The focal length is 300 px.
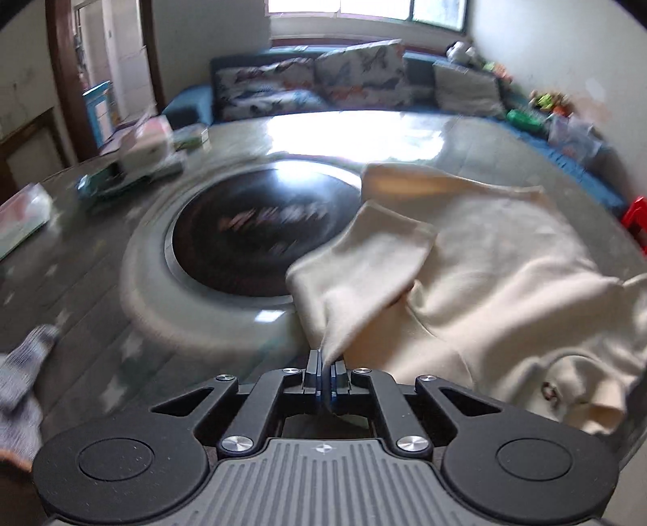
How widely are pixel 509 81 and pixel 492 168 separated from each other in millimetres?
2495

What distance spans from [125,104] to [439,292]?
14.970ft

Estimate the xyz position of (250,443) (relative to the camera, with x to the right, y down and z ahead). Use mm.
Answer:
(-17, 37, 62)

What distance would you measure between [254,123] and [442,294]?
49.8 centimetres

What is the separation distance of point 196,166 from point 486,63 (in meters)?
2.770

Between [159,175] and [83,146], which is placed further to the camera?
[83,146]

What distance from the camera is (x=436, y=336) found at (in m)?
0.187

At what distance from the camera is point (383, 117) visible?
556 mm

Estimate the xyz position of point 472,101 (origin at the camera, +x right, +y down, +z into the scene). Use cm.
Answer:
(111.6, -137.2, 175.4)

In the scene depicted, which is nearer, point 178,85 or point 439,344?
point 439,344

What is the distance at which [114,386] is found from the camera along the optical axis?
0.180 metres

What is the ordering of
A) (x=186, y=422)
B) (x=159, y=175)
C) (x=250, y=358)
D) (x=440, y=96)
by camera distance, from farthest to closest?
1. (x=440, y=96)
2. (x=159, y=175)
3. (x=250, y=358)
4. (x=186, y=422)

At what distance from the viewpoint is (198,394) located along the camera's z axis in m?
0.085

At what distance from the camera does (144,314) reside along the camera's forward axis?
0.226 metres

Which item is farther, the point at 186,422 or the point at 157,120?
the point at 157,120

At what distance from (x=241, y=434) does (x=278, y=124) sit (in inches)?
22.20

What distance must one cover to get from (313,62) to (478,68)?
4.581 feet

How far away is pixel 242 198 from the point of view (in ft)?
1.115

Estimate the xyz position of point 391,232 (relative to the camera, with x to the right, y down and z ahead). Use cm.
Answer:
(5.5, -4.2, 24.1)

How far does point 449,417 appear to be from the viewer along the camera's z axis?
0.070m

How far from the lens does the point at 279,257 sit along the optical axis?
27.4cm

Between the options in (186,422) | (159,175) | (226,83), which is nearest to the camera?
(186,422)

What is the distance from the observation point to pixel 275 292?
9.73 inches
